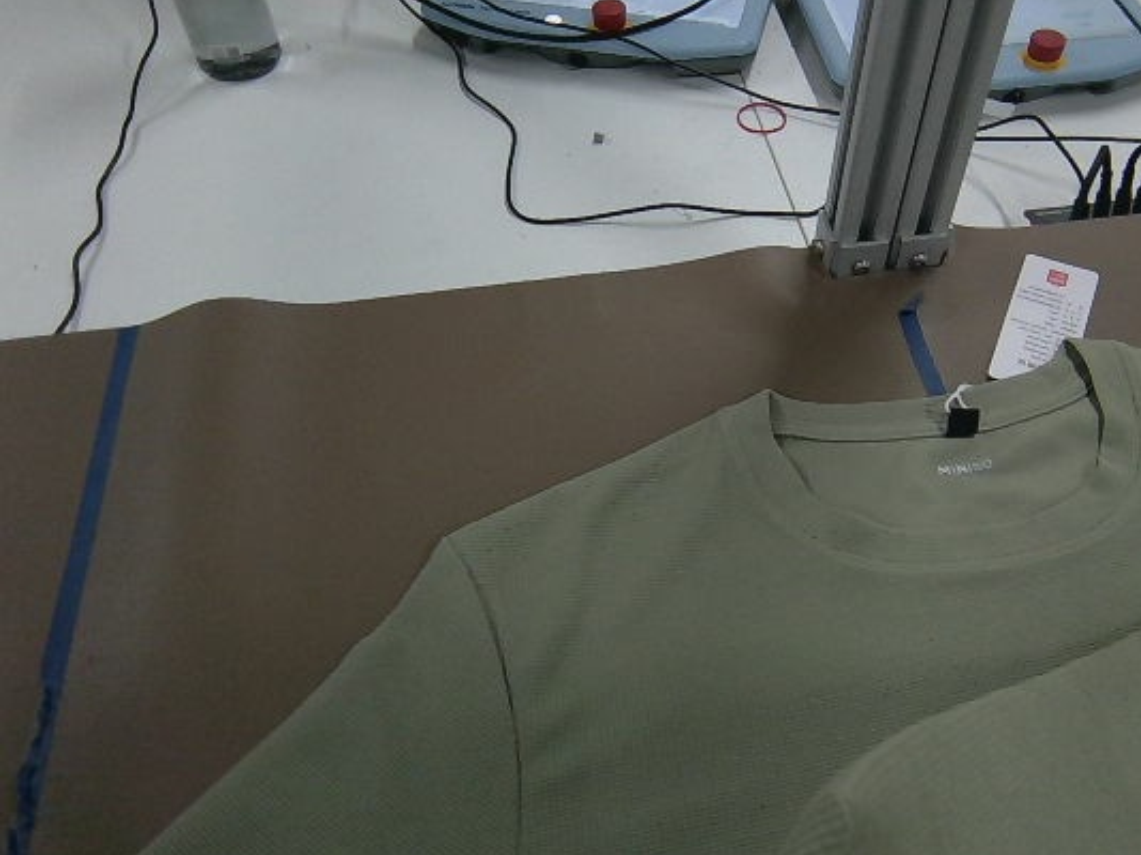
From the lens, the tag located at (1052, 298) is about 0.535 m away.
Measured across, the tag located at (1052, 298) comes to 0.039 m.
